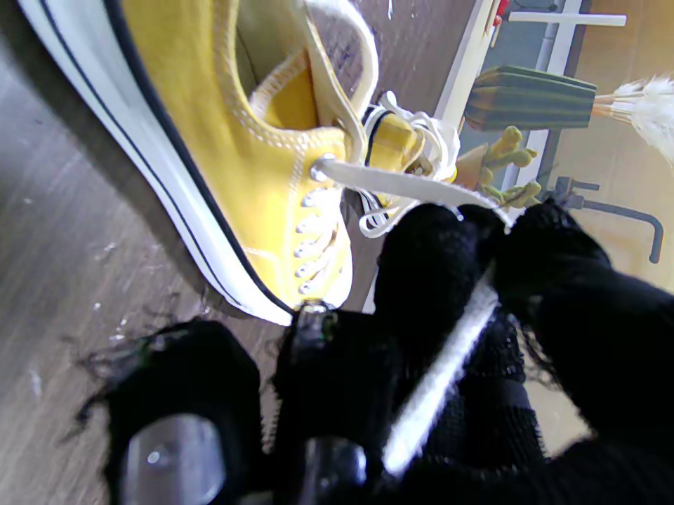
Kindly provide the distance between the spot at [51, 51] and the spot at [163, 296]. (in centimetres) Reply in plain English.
The straight-line distance between the spot at [51, 51] and the spot at [163, 296] is 10.2 cm.
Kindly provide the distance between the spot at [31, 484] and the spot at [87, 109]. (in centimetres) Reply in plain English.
The straight-line distance between the spot at [31, 484] and the spot at [87, 109] is 12.9 cm.
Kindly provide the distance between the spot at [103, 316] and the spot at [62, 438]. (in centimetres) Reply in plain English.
The straight-line distance between the spot at [103, 316] and the spot at [62, 438] is 4.7 cm.
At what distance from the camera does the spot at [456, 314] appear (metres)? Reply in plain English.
Relative to the camera, the spot at [456, 314] sits at a depth of 0.078 m.
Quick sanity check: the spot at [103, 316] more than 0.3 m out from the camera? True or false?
False.
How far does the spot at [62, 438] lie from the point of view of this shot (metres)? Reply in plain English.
The spot at [62, 438] has a depth from the camera of 0.145 m.
